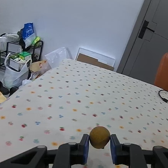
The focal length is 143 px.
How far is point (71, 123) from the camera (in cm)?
21.6
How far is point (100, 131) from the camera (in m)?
0.146
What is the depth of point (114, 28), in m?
1.449
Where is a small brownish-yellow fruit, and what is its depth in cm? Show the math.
Position in the image: (99, 137)
Endpoints: (92, 146), (105, 128)
Apparent span = √((105 - 92)² + (146 - 128)²) = 22 px
Real span ≈ 2.3 cm
Depth = focal length · real span / apparent span = 143 · 2.3 / 22 = 14.9 cm
